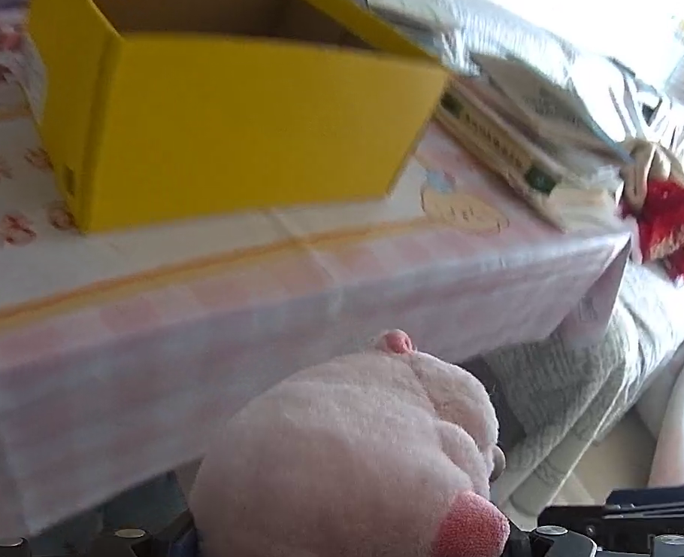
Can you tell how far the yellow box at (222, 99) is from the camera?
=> ~28.1 centimetres
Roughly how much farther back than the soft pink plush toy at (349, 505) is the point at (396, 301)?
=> ~30.1 centimetres
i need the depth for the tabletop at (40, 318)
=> ~24.2 centimetres
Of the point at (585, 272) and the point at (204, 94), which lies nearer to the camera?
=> the point at (204, 94)
